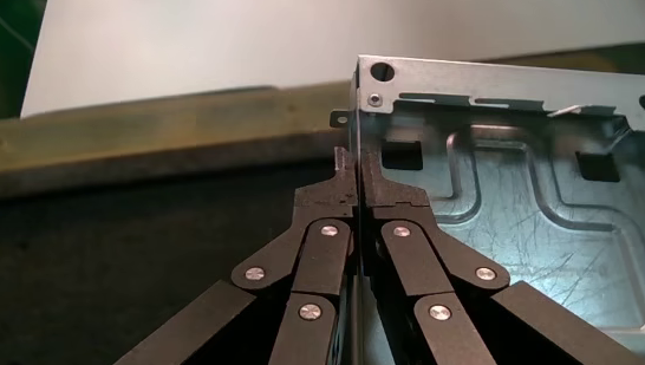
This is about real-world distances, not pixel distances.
What distance is there between the spot at pixel (503, 53) and the spot at pixel (152, 5)? A rough figure will do. Spell it out.
=> thirty-one centimetres
What distance is there between the spot at pixel (212, 240) and the spot at pixel (137, 201)? A rough figure will do. Spell it out.
=> six centimetres
What distance is there between the spot at pixel (285, 274) and the spot at pixel (236, 14)? A rough figure will do. Spell it out.
=> thirty-nine centimetres
Please report the distance between the lens and the spot at pixel (152, 5). A rough figure will do. Spell it out.
=> forty-six centimetres
Depth to the spot at pixel (236, 14), please. A rough figure will do. Spell it out.
=> forty-five centimetres
I need to know: is the spot at pixel (503, 53) nearer the camera than the spot at pixel (137, 201) is? Write 1 for yes and 0 for no.
=> 0
i need the depth for the spot at pixel (495, 215)
A rough figure will do. Spell it out.
=> seventeen centimetres
